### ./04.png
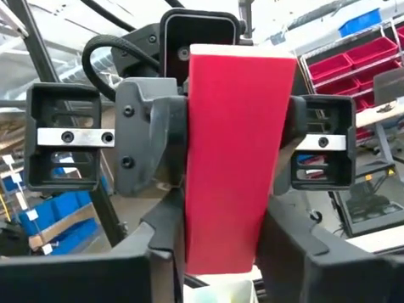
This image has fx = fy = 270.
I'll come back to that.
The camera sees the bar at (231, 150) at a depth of 8.3 cm.
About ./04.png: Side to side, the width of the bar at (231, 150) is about 2.7 cm.
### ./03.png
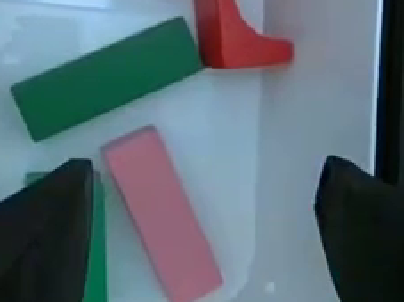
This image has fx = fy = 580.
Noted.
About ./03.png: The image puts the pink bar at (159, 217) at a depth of 23.7 cm.
